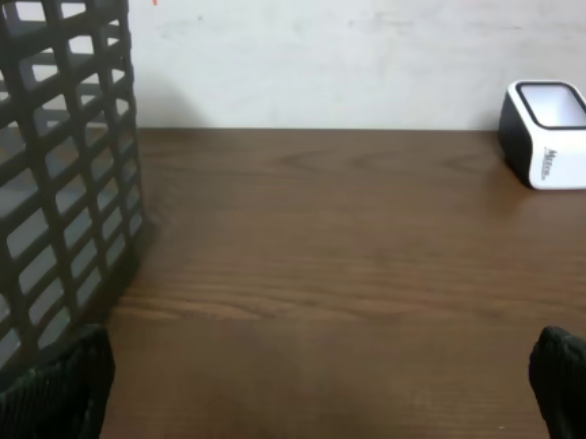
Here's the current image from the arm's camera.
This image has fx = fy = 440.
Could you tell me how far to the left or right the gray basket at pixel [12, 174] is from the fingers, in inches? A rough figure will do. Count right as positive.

-5

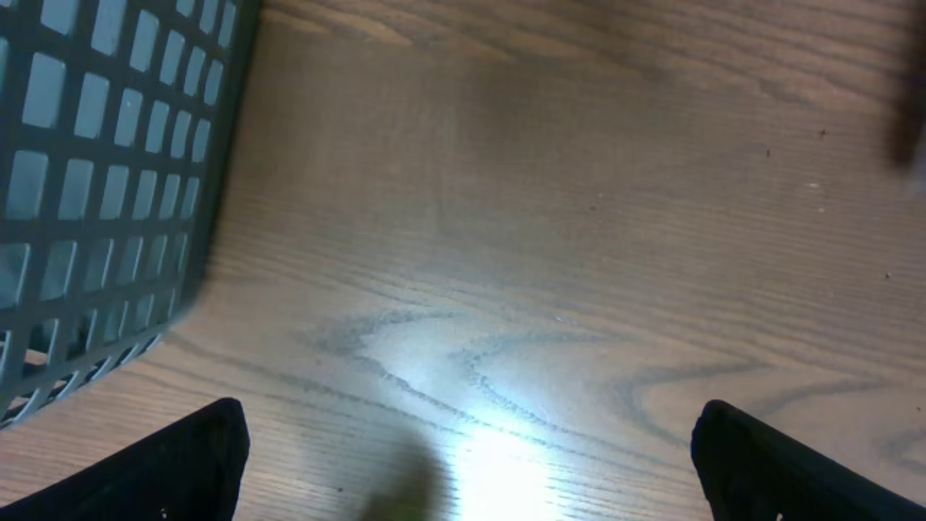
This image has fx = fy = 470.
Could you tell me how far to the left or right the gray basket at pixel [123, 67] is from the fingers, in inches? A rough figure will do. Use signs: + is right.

-6

